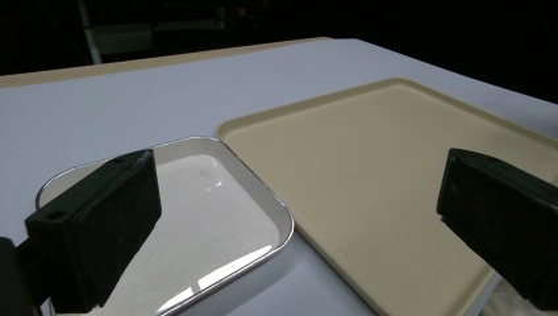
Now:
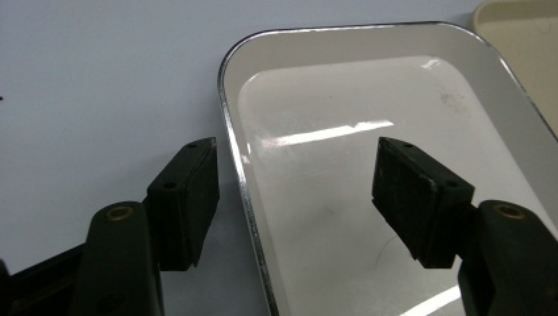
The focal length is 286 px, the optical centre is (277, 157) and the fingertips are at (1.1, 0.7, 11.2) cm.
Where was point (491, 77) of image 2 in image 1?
[224, 155]
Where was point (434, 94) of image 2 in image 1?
[195, 172]
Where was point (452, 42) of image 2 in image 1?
[202, 144]
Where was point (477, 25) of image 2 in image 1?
[217, 134]
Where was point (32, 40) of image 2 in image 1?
out of view
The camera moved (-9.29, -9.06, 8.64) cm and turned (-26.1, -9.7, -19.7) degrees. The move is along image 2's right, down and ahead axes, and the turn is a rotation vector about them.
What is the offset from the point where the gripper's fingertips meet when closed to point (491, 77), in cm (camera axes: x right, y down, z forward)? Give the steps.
In image 1: (224, 155)
Lens distortion: small
Without the rotation = (224, 155) rotated by (26.1, 9.7, 19.7) degrees = (298, 6)
Shift in x = 298 − 491 = -193 px
Pixels from centre = 298 − 277 = 21 px
Depth = (focal length × move right − pixels from centre × move ahead) ÷ shift = (286 × (-9.29) − 21 × 8.64) ÷ (-193) = (-2656.94 − 181.44) ÷ (-193) = -2838.38 ÷ (-193) = 14.7 cm
Right of the camera = (x − centre x) × depth ÷ focal length = (491 − 277) × 14.7 ÷ 286 = 11.0 cm
Down from the camera = (y − centre y) × depth ÷ focal length = (77 − 157) × 14.7 ÷ 286 = -4.1 cm
Offset = (right, down, depth) − fingertips = (11.0, -4.1, 14.7) − (1.1, 0.7, 11.2) = (9.9, -4.8, 3.5) cm
If I closed now, would that point be between the fingertips? no
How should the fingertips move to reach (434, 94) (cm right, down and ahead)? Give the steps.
In image 1: (195, 172)
Lens distortion: small
Without the rotation = (195, 172) rotated by (26.1, 9.7, 19.7) degrees = (263, 16)
Shift in x = 263 − 434 = -171 px
Pixels from centre = 263 − 277 = -14 px
Depth = (focal length × move right − pixels from centre × move ahead) ÷ shift = (286 × (-9.29) − (-14) × 8.64) ÷ (-171) = (-2656.94 − (-120.96)) ÷ (-171) = -2535.98 ÷ (-171) = 14.8 cm
Right of the camera = (x − centre x) × depth ÷ focal length = (434 − 277) × 14.8 ÷ 286 = 8.1 cm
Down from the camera = (y − centre y) × depth ÷ focal length = (94 − 157) × 14.8 ÷ 286 = -3.3 cm
Offset = (right, down, depth) − fingertips = (8.1, -3.3, 14.8) − (1.1, 0.7, 11.2) = (7.0, -4.0, 3.6) cm
If I closed now, would that point be between the fingertips? no
